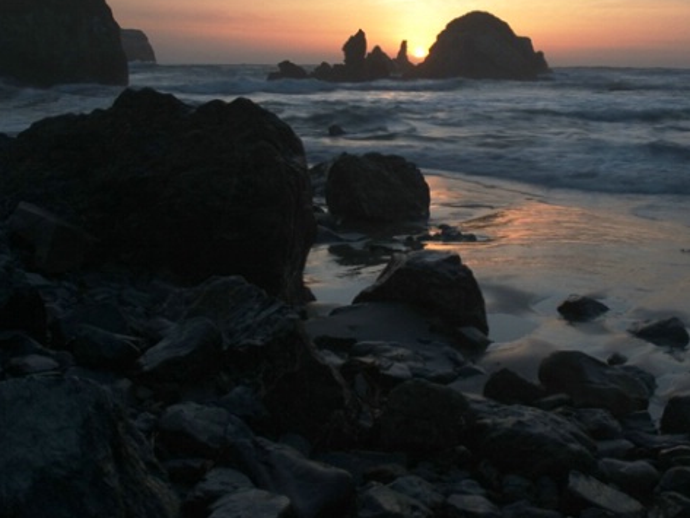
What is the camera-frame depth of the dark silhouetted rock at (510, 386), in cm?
378.9
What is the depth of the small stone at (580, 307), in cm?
534.4
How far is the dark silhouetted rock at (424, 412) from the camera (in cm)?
311.7
